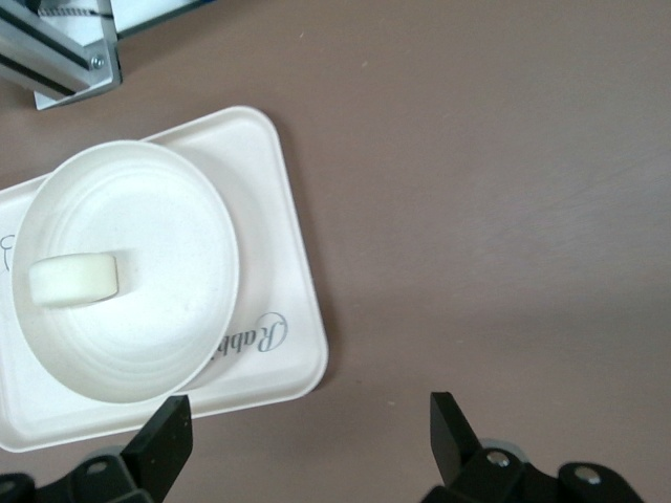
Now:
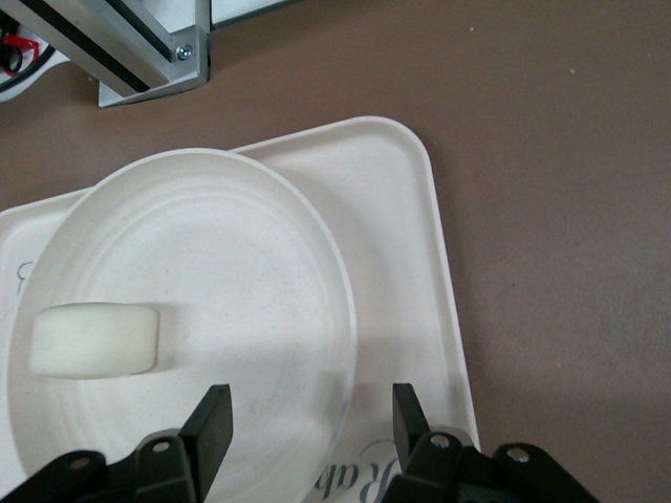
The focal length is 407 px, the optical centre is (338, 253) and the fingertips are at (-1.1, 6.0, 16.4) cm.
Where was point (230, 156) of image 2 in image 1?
[142, 144]
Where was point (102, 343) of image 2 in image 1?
[78, 281]
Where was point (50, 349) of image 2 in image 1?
[45, 287]
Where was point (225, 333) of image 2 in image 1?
[162, 263]
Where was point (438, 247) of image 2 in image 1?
[286, 191]
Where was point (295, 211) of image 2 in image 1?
[194, 177]
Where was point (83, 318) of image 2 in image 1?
[61, 265]
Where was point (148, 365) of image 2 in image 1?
[113, 291]
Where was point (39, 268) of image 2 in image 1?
[20, 238]
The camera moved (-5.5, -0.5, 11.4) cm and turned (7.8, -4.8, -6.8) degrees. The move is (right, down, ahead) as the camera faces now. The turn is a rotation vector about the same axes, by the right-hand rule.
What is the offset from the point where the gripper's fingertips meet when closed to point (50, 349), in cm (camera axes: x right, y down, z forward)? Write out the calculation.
In image 1: (45, 287)
Lens distortion: small
Without the rotation = (45, 287) rotated by (-7.8, 4.8, 6.8) degrees = (85, 308)
Shift in y = 308 - 349 = -41 px
Pixels from centre = 308 - 253 = 55 px
Depth = (focal length * move down - pixels from centre * move ahead) / shift = (407 * (-0.5) - 55 * 11.4) / (-41) = (-203.5 - 627) / (-41) = -830.5 / (-41) = 20.3 cm
Right of the camera ≈ -14.5 cm
Down from the camera ≈ 4.9 cm
From the fingertips = (right, down, depth) - fingertips = (-14.5, 4.9, 20.3) - (-1.1, 6.0, 16.4) = (-13.4, -1.1, 3.9) cm
Would the fingertips close on that exact spot? no
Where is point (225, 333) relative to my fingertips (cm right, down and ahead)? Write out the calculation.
In image 1: (162, 263)
Lens distortion: small
Without the rotation = (162, 263) rotated by (-7.8, 4.8, 6.8) degrees = (197, 299)
Shift in y = 299 - 333 = -34 px
Pixels from centre = 299 - 253 = 46 px
Depth = (focal length * move down - pixels from centre * move ahead) / shift = (407 * (-0.5) - 46 * 11.4) / (-34) = (-203.5 - 524.4) / (-34) = -727.9 / (-34) = 21.4 cm
Right of the camera = (x - centre x) * depth / focal length = (225 - 338) * 21.4 / 407 = -5.9 cm
Down from the camera = (y - centre y) * depth / focal length = (333 - 253) * 21.4 / 407 = 4.2 cm
From the fingertips = (right, down, depth) - fingertips = (-5.9, 4.2, 21.4) - (-1.1, 6.0, 16.4) = (-4.8, -1.8, 5.0) cm
Would the fingertips close on that exact spot? no
